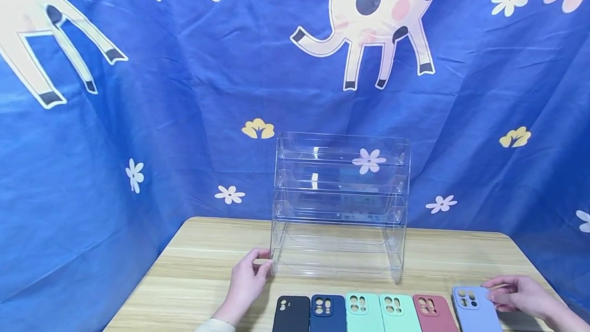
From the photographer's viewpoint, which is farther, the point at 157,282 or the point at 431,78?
the point at 157,282

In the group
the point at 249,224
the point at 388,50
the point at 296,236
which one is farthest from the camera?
the point at 249,224

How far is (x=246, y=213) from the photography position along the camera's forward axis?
0.776m

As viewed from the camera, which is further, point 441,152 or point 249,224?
point 249,224

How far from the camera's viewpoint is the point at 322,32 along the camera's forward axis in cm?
43.4

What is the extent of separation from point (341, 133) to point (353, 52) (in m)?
0.202

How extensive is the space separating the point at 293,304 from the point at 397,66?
24.06 inches

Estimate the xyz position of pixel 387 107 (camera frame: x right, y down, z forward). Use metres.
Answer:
(0.217, -0.150, 0.549)

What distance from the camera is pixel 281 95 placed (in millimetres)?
522

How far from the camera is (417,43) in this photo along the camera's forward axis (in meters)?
0.464

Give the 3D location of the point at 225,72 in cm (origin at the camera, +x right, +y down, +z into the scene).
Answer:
(-13.1, -20.0, 48.8)

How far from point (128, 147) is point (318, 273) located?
0.530 meters

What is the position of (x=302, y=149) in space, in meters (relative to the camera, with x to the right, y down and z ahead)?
(0.020, -0.045, 0.621)

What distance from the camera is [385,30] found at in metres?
0.427

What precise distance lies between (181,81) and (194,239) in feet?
1.462

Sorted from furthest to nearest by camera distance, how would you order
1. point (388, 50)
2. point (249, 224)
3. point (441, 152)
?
point (249, 224) → point (441, 152) → point (388, 50)

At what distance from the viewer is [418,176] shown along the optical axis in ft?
2.051

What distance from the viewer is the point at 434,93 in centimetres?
49.7

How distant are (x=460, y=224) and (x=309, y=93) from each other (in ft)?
2.119

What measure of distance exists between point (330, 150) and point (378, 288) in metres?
0.392

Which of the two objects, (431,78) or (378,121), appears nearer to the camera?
(431,78)

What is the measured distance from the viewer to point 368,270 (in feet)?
1.974

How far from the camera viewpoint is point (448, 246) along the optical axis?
0.663 m
